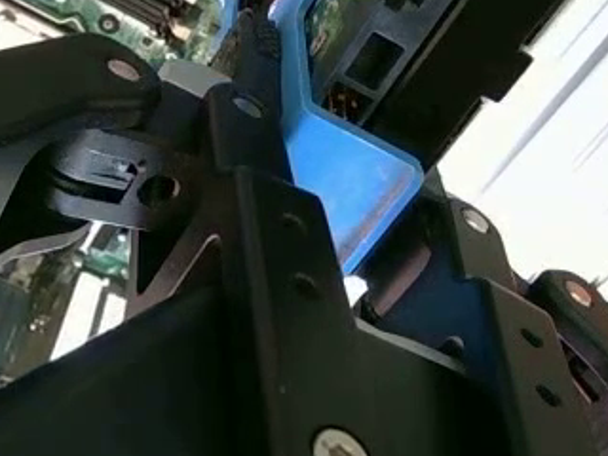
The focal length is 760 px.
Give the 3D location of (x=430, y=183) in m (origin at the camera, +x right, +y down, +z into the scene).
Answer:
(0.023, -0.008, 0.138)

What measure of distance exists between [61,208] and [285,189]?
0.03 m

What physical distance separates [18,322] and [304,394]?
1.319 feet

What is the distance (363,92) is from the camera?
0.13 meters

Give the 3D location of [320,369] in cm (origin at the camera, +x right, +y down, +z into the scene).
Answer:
(0.2, 1.4, 7.5)

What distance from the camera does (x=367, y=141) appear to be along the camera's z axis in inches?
4.92

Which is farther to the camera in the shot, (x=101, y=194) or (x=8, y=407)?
(x=101, y=194)

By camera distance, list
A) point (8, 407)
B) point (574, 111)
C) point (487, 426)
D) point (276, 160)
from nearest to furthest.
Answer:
point (8, 407) < point (487, 426) < point (276, 160) < point (574, 111)

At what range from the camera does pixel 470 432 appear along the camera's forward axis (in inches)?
3.52

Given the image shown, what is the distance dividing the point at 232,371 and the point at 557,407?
0.04m

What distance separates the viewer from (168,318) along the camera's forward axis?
3.21 inches

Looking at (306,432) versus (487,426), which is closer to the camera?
(306,432)

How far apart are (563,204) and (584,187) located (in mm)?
17

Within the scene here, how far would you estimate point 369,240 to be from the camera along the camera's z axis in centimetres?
13.7

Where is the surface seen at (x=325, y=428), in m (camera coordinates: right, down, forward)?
(0.002, 0.018, 0.070)

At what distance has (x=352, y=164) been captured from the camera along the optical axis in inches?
5.03

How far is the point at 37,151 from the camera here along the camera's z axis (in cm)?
10.2

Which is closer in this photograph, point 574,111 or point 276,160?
point 276,160

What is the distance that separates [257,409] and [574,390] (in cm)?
4.4

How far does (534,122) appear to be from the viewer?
466mm

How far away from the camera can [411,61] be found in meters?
0.13

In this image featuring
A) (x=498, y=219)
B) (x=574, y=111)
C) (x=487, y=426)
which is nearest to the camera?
(x=487, y=426)

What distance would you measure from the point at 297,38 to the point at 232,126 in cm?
4.0
